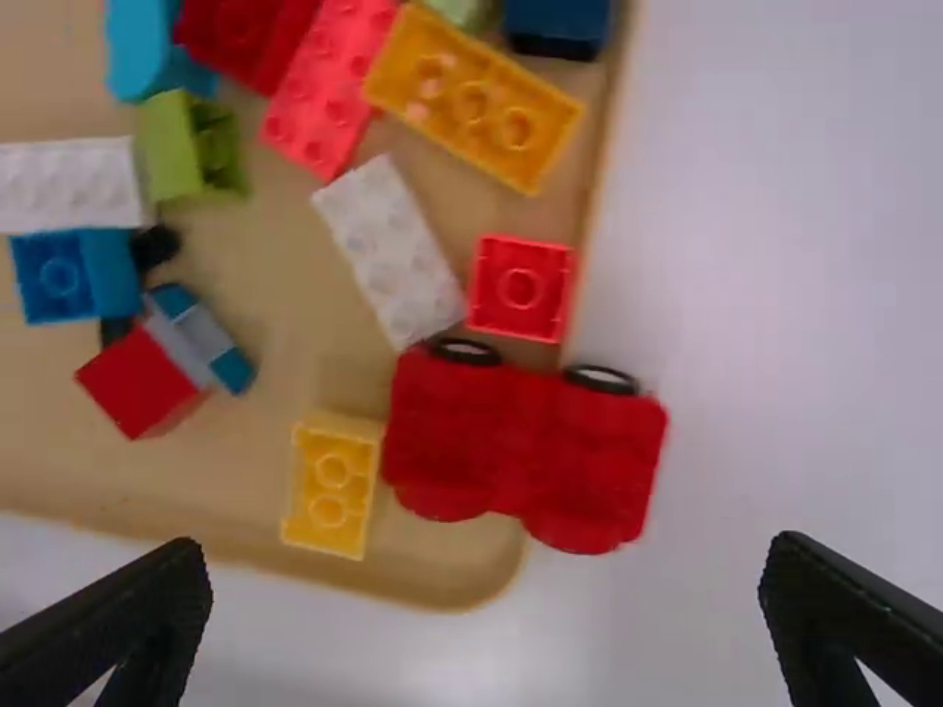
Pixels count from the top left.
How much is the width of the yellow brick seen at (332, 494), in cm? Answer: The yellow brick seen at (332, 494): about 3.2 cm.
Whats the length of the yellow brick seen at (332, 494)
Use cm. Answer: It comes to about 5.2 cm.
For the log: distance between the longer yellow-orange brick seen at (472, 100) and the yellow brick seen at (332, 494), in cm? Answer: Somewhere around 14.5 cm.
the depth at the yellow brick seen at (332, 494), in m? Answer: About 0.212 m.
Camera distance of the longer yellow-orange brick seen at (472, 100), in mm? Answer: It's 181 mm away.
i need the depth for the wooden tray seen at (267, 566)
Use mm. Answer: About 238 mm from the camera.
